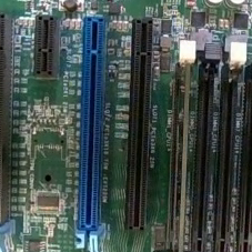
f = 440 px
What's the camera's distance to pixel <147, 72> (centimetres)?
about 18.2 cm
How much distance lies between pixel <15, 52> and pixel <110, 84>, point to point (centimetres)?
about 4.3 cm
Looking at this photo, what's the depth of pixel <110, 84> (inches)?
about 7.5 in
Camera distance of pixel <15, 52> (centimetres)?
about 19.2 cm
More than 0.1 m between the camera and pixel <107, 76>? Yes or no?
yes
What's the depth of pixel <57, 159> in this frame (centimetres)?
about 19.3 cm
